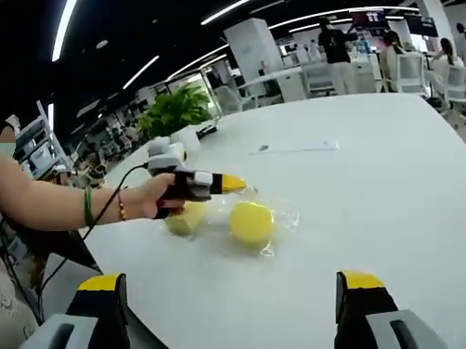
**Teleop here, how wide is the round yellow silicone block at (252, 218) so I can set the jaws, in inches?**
3.1 in

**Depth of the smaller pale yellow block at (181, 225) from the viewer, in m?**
0.440 m

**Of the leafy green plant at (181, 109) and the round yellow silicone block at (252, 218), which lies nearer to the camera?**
The round yellow silicone block

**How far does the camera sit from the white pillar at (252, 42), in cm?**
397.9 cm

